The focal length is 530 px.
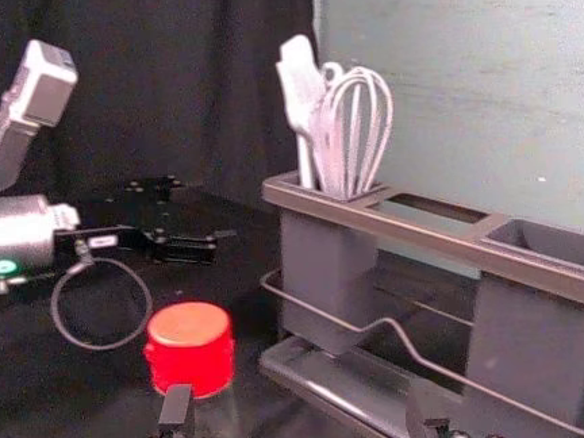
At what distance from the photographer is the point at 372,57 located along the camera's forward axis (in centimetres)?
93.1

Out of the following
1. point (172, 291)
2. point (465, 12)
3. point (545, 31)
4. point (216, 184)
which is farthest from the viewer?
point (216, 184)

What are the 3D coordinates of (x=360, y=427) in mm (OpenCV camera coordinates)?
(47, 145, 376)

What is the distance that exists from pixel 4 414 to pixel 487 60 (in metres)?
0.77

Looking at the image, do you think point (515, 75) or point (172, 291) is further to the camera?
point (515, 75)

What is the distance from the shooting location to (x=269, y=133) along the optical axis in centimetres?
101.9

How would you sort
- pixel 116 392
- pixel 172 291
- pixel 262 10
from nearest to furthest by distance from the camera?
pixel 116 392, pixel 172 291, pixel 262 10

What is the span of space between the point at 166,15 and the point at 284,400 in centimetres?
67.1

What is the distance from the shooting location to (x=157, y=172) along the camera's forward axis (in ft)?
3.09

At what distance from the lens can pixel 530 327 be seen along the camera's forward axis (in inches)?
11.09

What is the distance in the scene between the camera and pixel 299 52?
0.38m

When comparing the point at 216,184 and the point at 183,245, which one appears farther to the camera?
the point at 216,184

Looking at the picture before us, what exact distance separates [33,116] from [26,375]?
219 millimetres

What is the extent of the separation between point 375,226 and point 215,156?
0.71 metres

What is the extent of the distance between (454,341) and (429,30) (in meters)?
0.55

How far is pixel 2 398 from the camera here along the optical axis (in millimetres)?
401

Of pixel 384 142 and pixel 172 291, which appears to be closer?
pixel 384 142

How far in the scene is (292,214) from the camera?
1.253ft

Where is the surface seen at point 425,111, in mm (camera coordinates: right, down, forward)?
(223, -181, 901)

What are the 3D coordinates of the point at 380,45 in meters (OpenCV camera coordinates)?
(0.152, -0.299, 0.915)

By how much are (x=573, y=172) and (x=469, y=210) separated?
0.54 metres

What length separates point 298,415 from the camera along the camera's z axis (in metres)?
0.40

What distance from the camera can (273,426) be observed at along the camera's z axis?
385 mm
